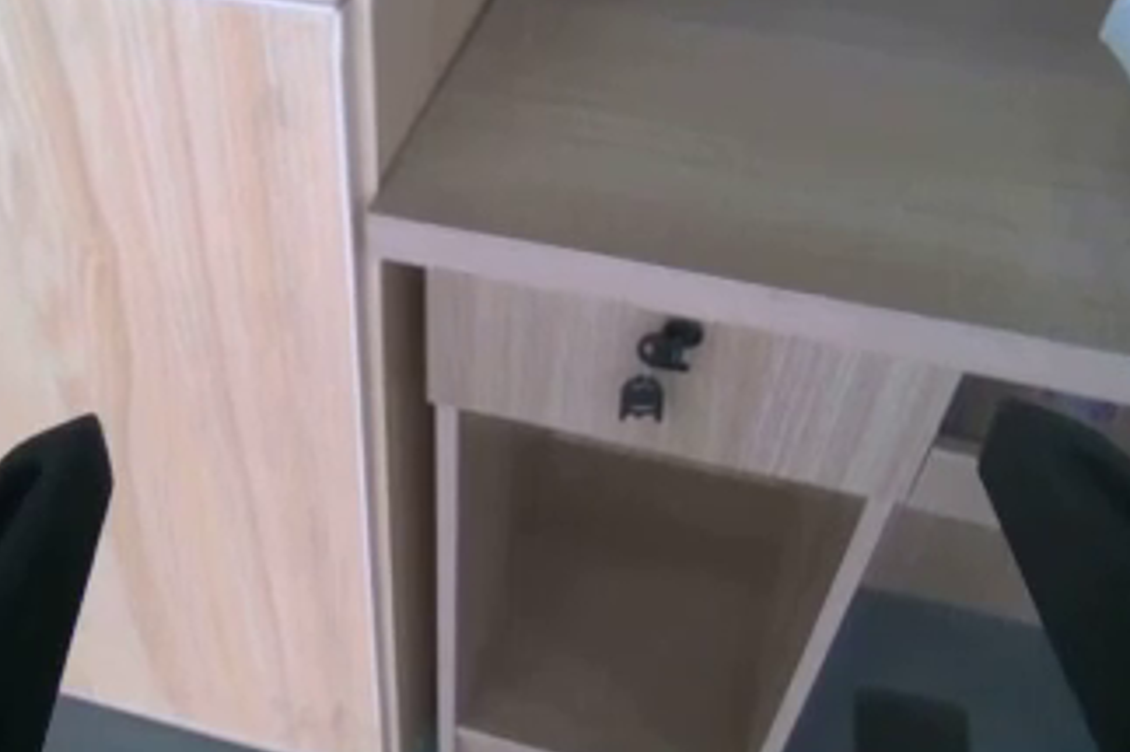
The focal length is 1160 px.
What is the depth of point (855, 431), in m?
0.583
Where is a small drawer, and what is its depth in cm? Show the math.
Position in the image: (788, 407)
Endpoints: (428, 339), (933, 436)
Size in the image = sqrt((933 - 428)^2 + (436 - 339)^2) = 514 px
True size: about 26.2 cm
Distance = focal length * true size / size in the image = 1160 * 26.2 / 514 = 59.1 cm
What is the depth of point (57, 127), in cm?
58.1
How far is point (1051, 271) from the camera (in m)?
0.538
